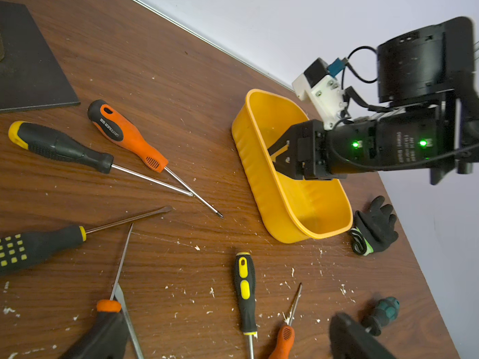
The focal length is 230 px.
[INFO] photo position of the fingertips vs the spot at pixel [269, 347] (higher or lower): Higher
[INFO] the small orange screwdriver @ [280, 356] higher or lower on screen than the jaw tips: Lower
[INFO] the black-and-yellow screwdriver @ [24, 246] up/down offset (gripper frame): 30 millimeters down
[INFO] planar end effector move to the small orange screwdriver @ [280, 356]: 62 millimeters to the right, then 187 millimeters down
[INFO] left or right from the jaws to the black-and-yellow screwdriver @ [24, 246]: Left
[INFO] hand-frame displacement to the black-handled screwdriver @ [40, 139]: 172 millimeters to the left, then 27 millimeters up, then 148 millimeters forward
